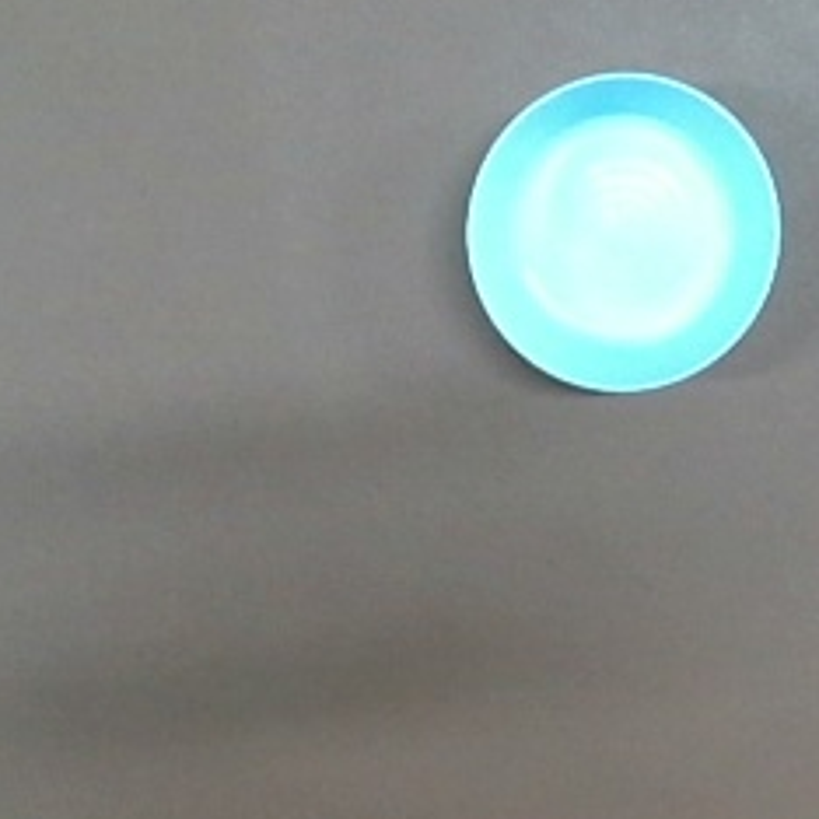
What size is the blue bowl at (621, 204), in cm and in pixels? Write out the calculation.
Actual span ≈ 12.2 cm
Edge pixels: (623, 75), (623, 390)
Apparent span = 390 - 75 = 315 px
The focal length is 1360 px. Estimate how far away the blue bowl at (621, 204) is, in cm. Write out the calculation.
Distance = focal length · actual span / apparent span = 1360 · 12.2 / 315 = 52.7 cm
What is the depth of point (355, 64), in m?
0.551
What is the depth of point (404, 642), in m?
0.609
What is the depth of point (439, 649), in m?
0.610
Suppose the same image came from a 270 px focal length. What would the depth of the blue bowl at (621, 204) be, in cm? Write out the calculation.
Distance = focal length · actual span / apparent span = 270 · 12.2 / 315 = 10.5 cm
